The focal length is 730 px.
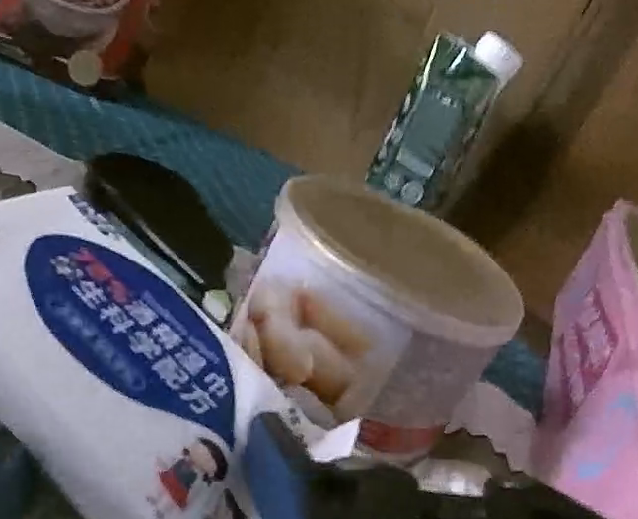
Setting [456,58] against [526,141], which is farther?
[526,141]

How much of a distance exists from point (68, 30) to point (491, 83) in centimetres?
24.2

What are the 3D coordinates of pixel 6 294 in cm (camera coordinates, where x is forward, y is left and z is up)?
(12.5, 5.6, -0.6)

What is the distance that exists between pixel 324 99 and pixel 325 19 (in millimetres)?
53

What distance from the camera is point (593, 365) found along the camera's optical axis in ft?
0.83

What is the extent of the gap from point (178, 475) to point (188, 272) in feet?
0.41

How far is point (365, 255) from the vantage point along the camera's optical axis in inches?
7.99

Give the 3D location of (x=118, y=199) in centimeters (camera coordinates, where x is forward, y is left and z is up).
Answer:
(26.1, 7.3, 2.2)

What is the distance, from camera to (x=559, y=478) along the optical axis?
0.21 m

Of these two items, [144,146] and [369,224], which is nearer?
[369,224]

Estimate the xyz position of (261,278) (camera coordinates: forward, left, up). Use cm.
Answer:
(21.6, 1.7, -0.6)

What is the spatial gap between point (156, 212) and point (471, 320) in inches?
4.90

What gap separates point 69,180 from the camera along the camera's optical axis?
11.03 inches

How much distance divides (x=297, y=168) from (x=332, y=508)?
37.3 centimetres

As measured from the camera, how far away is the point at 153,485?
11.9 centimetres

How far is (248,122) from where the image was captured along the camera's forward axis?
495mm

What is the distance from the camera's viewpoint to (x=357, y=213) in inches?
9.15

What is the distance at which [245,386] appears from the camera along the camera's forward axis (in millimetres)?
144

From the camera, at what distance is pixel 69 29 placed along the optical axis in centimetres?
38.7

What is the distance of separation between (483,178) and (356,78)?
105mm

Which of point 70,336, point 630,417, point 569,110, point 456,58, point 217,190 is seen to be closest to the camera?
point 70,336

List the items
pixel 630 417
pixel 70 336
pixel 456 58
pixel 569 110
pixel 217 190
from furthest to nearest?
1. pixel 569 110
2. pixel 456 58
3. pixel 217 190
4. pixel 630 417
5. pixel 70 336

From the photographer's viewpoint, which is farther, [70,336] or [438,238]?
[438,238]
